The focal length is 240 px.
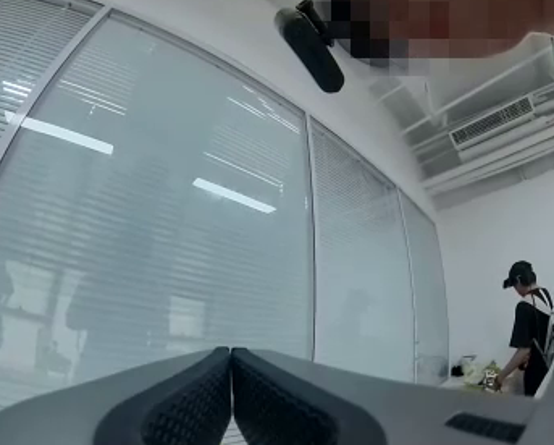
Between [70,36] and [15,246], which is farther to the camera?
[70,36]

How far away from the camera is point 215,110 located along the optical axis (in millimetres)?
833

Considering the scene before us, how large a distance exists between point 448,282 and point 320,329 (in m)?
2.07

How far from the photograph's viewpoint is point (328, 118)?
1394mm

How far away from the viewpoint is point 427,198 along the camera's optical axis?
7.938ft

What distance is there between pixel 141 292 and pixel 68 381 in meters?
0.27

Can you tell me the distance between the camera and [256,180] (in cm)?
86.4

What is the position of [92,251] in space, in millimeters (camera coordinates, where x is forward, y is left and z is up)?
(457, 419, -66)

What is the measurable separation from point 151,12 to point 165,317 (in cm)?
117.7

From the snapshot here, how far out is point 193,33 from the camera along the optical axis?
2.859 feet

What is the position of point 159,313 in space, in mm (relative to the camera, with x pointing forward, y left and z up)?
(527, 283, -225)

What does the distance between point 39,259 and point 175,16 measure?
1.11 metres

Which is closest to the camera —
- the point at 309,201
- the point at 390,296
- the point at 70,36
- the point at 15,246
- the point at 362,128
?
the point at 15,246

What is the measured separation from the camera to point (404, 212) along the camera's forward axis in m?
1.80

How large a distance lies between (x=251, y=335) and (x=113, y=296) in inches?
16.00

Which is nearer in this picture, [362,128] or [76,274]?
[76,274]

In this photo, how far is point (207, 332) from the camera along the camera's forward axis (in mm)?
599

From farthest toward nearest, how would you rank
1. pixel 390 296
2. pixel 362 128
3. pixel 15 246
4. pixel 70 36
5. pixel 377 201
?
pixel 362 128, pixel 377 201, pixel 390 296, pixel 70 36, pixel 15 246

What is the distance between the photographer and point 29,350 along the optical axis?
305 millimetres

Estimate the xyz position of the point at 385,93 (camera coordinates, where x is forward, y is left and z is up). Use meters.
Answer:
(2.187, -1.074, 1.229)

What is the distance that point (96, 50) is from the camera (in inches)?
22.40

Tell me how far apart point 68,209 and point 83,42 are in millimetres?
604

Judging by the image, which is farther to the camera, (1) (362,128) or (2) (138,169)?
(1) (362,128)
